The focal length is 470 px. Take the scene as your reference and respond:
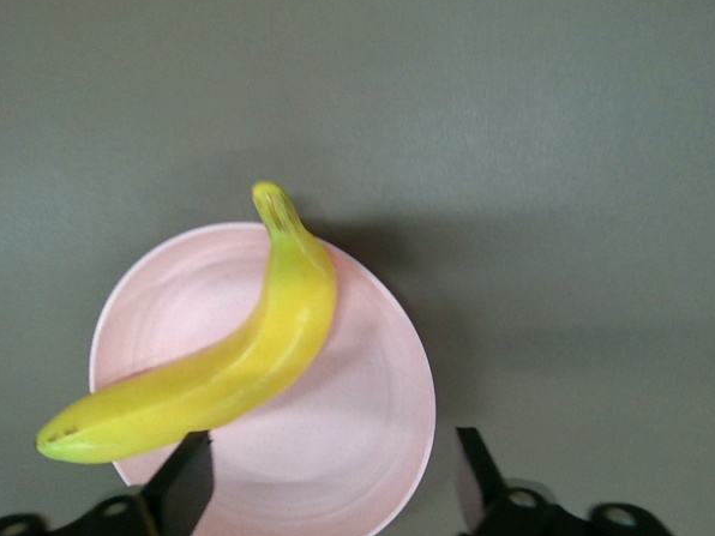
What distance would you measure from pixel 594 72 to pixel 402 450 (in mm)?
221

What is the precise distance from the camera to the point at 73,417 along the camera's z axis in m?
0.24

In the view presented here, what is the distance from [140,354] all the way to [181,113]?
0.467 ft

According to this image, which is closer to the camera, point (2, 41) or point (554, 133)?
point (554, 133)

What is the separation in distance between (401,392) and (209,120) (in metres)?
0.19

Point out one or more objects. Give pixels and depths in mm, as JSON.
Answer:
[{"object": "pink plate", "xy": [337, 464], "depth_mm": 271}, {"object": "banana", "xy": [206, 374], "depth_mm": 238}]

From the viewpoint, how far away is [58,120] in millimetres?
277

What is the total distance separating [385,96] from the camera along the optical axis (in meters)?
0.24

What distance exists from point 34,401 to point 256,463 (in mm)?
160

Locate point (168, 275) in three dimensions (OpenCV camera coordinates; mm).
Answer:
(-107, 4, 264)

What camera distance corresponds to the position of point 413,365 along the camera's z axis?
24.7 cm

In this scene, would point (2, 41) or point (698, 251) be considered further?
point (2, 41)

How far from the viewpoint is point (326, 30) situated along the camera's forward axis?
0.24 meters

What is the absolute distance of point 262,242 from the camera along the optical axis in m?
0.25

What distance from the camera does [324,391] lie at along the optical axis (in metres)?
0.27

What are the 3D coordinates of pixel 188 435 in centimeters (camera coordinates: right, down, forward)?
(-5.3, 5.3, 14.7)

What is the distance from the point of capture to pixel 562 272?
0.24 metres
